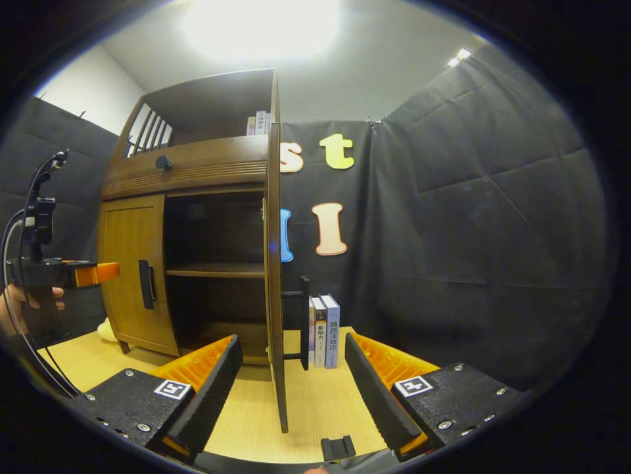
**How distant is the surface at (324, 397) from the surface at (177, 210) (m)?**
0.709 m

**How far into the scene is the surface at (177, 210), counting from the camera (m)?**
0.516 m

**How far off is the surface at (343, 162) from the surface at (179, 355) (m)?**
1.276 m

